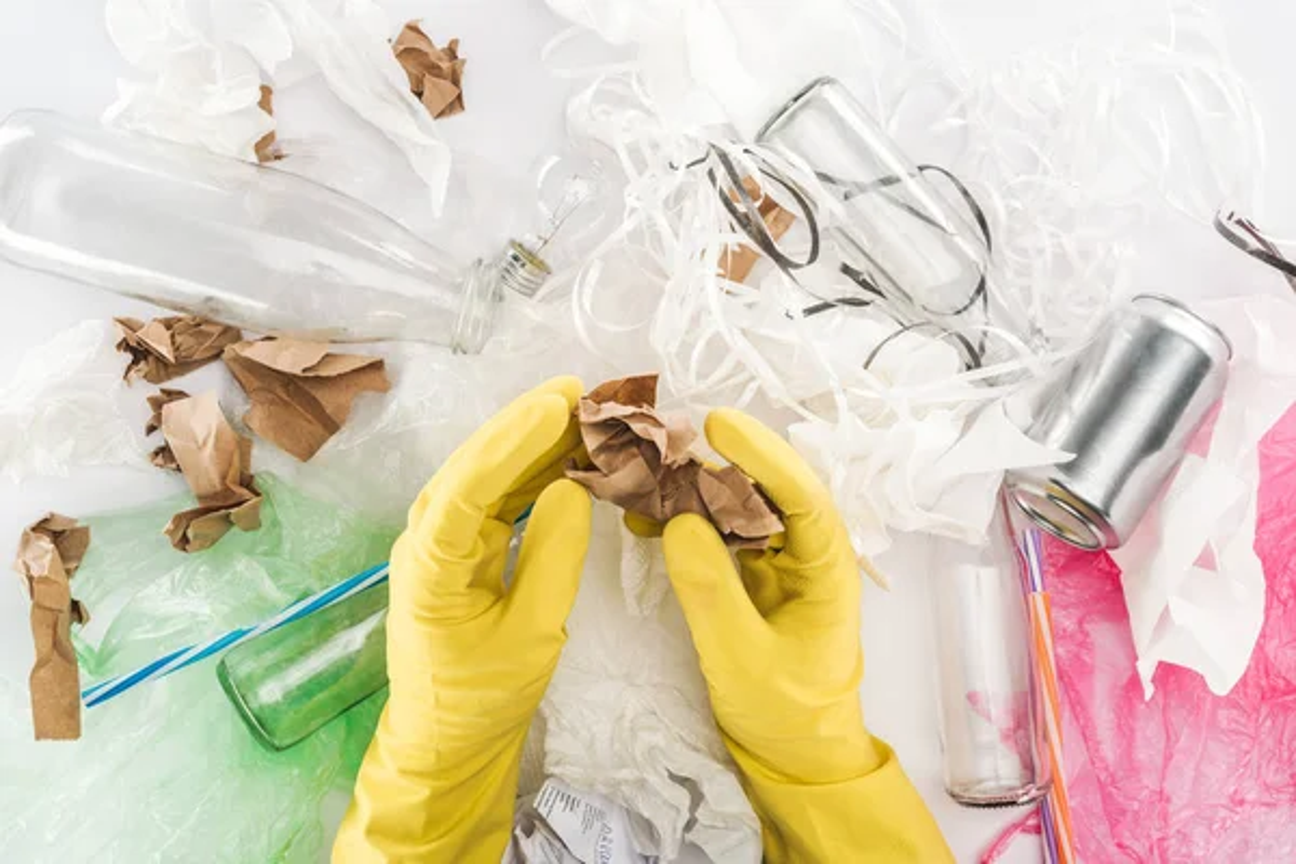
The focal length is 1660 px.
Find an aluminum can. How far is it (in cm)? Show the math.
Pixel: (1122, 420)
Edge pixels: (1053, 532), (1189, 309)
Span in the image = √((1189 - 1053)² + (532 - 309)²) = 261 px
True span ≈ 12.8 cm
Depth = focal length × true span / span in the image = 1660 × 12.8 / 261 = 81.4 cm
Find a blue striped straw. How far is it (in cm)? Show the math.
Pixel: (232, 638)
Edge pixels: (83, 700), (385, 573)
Span in the image = √((385 - 83)² + (700 - 573)²) = 328 px
True span ≈ 15.6 cm
Depth = focal length × true span / span in the image = 1660 × 15.6 / 328 = 79.0 cm
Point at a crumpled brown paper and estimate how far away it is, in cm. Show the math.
Pixel: (55, 621)
Edge pixels: (50, 515), (57, 739)
Span in the image = √((57 - 50)² + (739 - 515)²) = 224 px
True span ≈ 10.8 cm
Depth = focal length × true span / span in the image = 1660 × 10.8 / 224 = 80.0 cm
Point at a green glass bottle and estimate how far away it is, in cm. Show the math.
Pixel: (309, 668)
Edge pixels: (240, 713), (385, 618)
Span in the image = √((385 - 240)² + (713 - 618)²) = 173 px
True span ≈ 8.4 cm
Depth = focal length × true span / span in the image = 1660 × 8.4 / 173 = 80.6 cm
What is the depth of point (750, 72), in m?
0.852
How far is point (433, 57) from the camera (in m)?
0.858
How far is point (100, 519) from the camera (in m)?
0.841
